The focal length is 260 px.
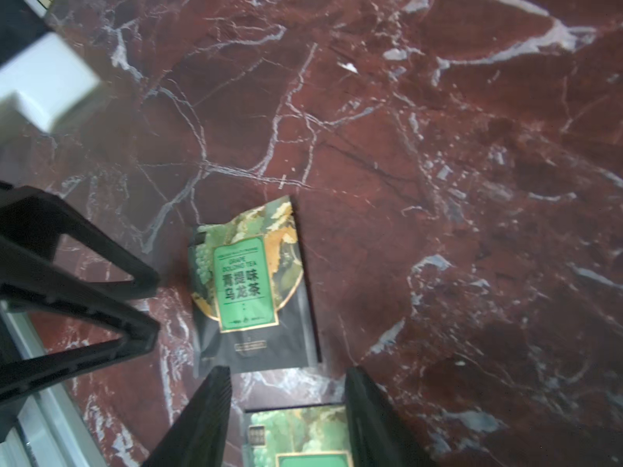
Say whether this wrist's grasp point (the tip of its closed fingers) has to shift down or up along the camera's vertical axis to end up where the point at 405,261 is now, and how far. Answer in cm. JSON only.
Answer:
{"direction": "up", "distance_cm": 3.6}

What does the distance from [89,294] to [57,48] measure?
90mm

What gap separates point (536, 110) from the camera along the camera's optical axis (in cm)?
13.5

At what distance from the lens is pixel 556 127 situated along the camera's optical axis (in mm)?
131

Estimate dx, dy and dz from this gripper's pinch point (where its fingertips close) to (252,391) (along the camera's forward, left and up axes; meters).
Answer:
(0.055, 0.026, -0.036)

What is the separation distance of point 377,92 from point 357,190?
0.057 m

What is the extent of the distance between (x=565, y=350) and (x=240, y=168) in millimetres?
186

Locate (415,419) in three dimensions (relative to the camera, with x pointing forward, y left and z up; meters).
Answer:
(0.126, -0.047, -0.079)

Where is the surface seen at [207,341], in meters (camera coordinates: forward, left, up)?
(0.159, 0.066, -0.063)

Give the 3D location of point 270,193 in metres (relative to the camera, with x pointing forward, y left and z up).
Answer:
(0.170, 0.027, 0.025)

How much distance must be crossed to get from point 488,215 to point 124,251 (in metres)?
0.202

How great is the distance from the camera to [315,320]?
0.147 metres

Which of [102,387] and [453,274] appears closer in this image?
[453,274]

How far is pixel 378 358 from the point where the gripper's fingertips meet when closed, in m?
0.058

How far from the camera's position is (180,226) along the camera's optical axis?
18.8cm

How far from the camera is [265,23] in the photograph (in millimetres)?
197

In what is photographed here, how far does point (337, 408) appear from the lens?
13.4 centimetres

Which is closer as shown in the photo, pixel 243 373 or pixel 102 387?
pixel 243 373

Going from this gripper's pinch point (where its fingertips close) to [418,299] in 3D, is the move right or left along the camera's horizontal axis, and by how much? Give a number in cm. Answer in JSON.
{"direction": "right", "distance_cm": 6.1}

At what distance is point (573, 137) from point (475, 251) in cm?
6.3

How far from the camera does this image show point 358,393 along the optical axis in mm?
85

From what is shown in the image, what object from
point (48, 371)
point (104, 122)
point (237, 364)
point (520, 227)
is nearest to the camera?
point (48, 371)

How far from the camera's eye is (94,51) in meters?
0.271

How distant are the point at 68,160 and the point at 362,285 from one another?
0.314 m

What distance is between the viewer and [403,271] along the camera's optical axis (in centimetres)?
13.9

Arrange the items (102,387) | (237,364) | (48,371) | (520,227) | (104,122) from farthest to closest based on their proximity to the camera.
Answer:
(104,122) > (102,387) > (237,364) > (520,227) > (48,371)
